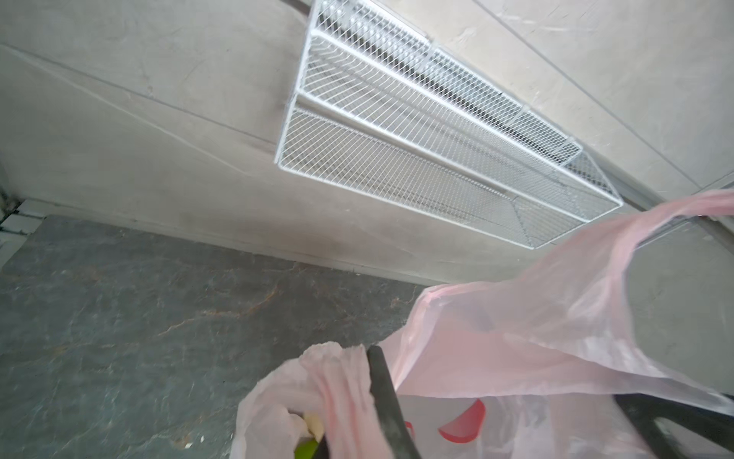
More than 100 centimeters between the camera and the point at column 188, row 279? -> No.
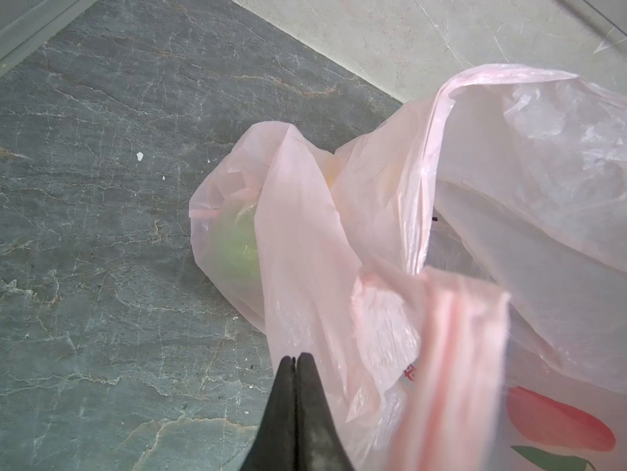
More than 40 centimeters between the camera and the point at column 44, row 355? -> No.
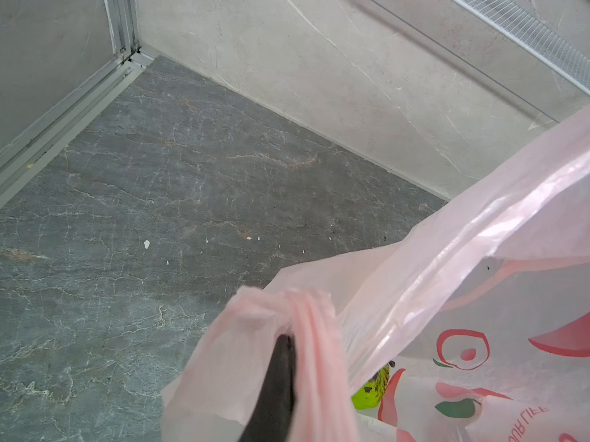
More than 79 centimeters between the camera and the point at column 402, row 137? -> No.
